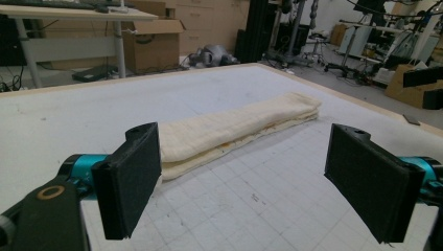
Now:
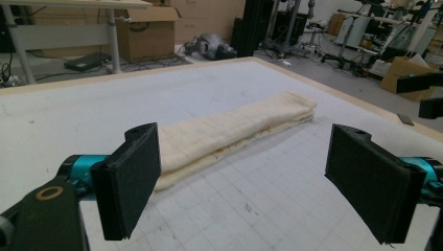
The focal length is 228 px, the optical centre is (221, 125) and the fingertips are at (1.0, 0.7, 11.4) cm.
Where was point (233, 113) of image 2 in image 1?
[238, 110]
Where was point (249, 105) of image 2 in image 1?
[254, 103]
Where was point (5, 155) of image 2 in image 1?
[19, 148]
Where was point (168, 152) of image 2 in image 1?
[176, 144]
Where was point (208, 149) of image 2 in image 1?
[214, 142]
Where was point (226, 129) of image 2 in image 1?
[232, 124]
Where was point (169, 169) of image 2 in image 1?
[177, 160]
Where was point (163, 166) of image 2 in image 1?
[171, 157]
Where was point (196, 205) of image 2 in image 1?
[204, 195]
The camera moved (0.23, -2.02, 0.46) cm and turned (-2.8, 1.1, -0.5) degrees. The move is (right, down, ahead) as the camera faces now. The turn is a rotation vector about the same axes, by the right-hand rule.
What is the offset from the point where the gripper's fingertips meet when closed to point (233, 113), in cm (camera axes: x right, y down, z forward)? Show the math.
Match in image 1: (238, 110)
Lens distortion: small
Corrected for the turn = (238, 110) rotated by (2.8, -1.1, 0.5) degrees = (234, 99)
Parallax in y = 99 - 113 = -14 px
Pixels from centre = 99 - 125 = -26 px
Depth = (focal length * move down - pixels from centre * move ahead) / parallax = (228 * (-2.02) - (-26) * 0.46) / (-14) = (-460.56 - (-11.96)) / (-14) = -448.6 / (-14) = 32.0 cm
Right of the camera = (x - centre x) * depth / focal length = (233 - 221) * 32.0 / 228 = 1.7 cm
Down from the camera = (y - centre y) * depth / focal length = (113 - 125) * 32.0 / 228 = -1.7 cm
From the fingertips = (right, down, depth) - fingertips = (1.7, -1.7, 32.0) - (1.0, 0.7, 11.4) = (0.7, -2.4, 20.6) cm
Is that point where the fingertips would close? no
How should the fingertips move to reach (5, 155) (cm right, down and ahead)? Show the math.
Match in image 1: (19, 148)
Lens distortion: small
Corrected for the turn = (19, 148) rotated by (2.8, -1.1, 0.5) degrees = (12, 135)
Parallax in y = 135 - 155 = -20 px
Pixels from centre = 135 - 125 = 10 px
Depth = (focal length * move down - pixels from centre * move ahead) / parallax = (228 * (-2.02) - 10 * 0.46) / (-20) = (-460.56 - 4.6) / (-20) = -465.16 / (-20) = 23.3 cm
Right of the camera ~ -22.3 cm
Down from the camera ~ 3.1 cm
From the fingertips = (right, down, depth) - fingertips = (-22.3, 3.1, 23.3) - (1.0, 0.7, 11.4) = (-23.3, 2.4, 11.9) cm
Is that point where the fingertips would close? no
